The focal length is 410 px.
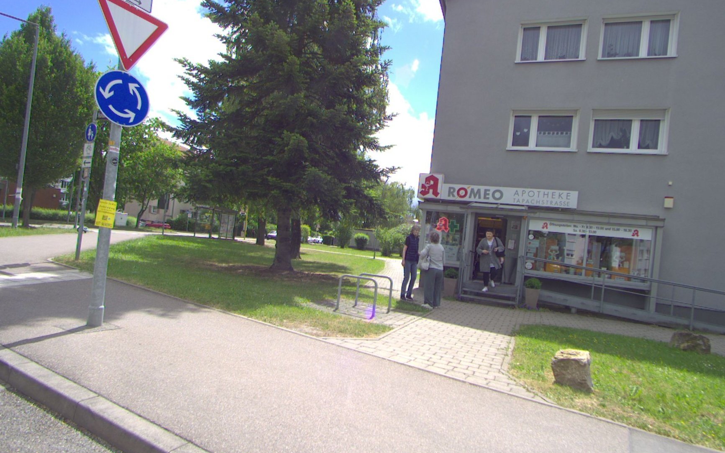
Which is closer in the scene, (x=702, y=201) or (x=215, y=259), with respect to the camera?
(x=702, y=201)

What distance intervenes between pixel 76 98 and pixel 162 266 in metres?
14.2

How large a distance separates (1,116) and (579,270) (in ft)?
78.0

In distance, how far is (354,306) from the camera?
8.30m

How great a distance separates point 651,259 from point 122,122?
12.9 metres

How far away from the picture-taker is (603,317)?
10.6 m

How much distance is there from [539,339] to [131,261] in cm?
974

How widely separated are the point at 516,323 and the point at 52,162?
851 inches

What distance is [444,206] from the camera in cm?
1347

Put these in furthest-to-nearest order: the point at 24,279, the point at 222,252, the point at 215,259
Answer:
the point at 222,252 > the point at 215,259 > the point at 24,279

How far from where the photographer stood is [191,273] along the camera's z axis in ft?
32.0

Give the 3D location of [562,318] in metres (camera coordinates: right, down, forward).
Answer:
(4.86, 2.15, 9.88)

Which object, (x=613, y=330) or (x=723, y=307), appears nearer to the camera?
(x=613, y=330)

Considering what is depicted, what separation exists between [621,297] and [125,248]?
15741 millimetres

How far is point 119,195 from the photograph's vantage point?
4460 centimetres

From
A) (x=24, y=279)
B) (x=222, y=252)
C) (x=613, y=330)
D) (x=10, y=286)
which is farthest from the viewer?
(x=222, y=252)

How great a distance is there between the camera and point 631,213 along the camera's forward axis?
1207cm

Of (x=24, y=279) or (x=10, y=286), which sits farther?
(x=24, y=279)

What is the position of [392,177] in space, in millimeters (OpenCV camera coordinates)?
(875, -1365, 12125)

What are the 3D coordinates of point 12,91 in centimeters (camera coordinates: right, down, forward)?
(-1496, -552, 1818)

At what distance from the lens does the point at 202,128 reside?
12212 millimetres

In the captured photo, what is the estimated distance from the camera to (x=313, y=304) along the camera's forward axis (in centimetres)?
805

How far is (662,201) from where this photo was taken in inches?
466
